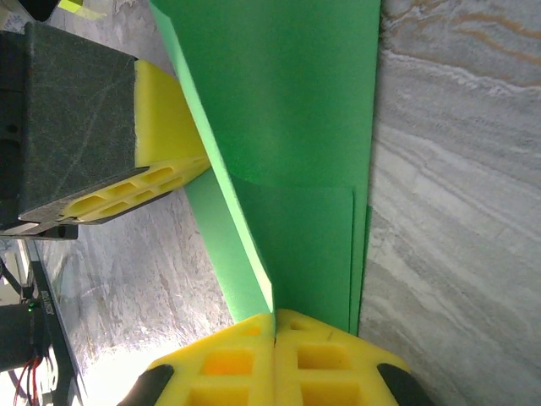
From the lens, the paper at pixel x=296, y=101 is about 94 millimetres away.
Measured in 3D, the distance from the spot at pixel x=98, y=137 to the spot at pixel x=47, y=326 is 301 millimetres.
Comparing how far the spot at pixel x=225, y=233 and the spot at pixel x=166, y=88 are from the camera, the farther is the spot at pixel x=225, y=233.
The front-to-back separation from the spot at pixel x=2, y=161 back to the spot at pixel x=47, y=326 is 210 millimetres.
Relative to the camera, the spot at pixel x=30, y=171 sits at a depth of 93 millimetres.
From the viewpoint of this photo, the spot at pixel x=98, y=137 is 97 millimetres away.
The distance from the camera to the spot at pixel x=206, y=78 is 101 millimetres.
